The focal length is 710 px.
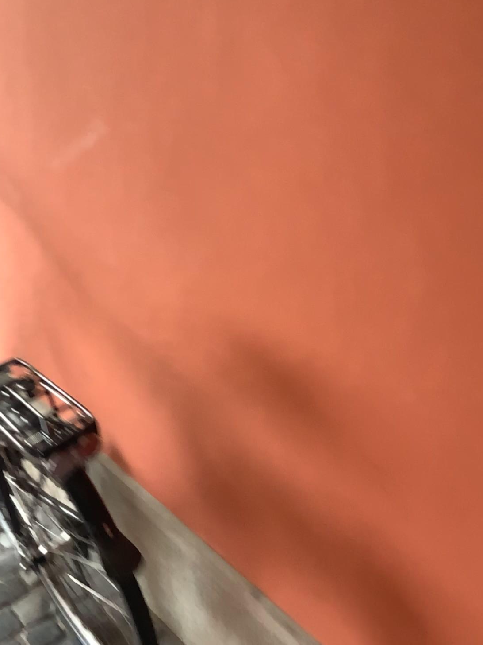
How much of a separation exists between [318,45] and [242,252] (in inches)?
15.0

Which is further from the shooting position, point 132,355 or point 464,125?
point 132,355

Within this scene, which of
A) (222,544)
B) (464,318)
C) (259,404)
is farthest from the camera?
(222,544)

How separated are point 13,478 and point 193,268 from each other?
653mm

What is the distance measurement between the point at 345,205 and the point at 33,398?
788 mm

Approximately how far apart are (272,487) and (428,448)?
1.32 feet

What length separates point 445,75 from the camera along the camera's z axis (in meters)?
0.88

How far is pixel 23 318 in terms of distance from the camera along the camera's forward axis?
2068 mm

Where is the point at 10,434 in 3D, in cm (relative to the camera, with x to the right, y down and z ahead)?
(-47, 23, 143)

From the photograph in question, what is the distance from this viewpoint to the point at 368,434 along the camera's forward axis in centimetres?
114

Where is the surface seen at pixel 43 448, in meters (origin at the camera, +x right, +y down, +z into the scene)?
(-0.39, 0.25, 1.41)

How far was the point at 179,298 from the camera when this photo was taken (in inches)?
56.9

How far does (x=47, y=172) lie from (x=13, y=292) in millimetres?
470

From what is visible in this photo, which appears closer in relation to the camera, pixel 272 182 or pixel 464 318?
pixel 464 318

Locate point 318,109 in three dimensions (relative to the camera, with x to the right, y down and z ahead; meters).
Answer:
(0.11, -0.31, 1.05)

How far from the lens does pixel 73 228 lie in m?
1.72

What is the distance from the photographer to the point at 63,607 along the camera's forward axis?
1.76 metres

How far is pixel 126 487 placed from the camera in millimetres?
1816

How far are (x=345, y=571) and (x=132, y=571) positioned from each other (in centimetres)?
71

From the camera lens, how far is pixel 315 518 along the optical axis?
1.29m

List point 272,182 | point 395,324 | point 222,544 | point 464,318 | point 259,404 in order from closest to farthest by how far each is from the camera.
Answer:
point 464,318, point 395,324, point 272,182, point 259,404, point 222,544

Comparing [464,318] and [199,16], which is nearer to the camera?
[464,318]

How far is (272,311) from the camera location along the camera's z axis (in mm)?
1237
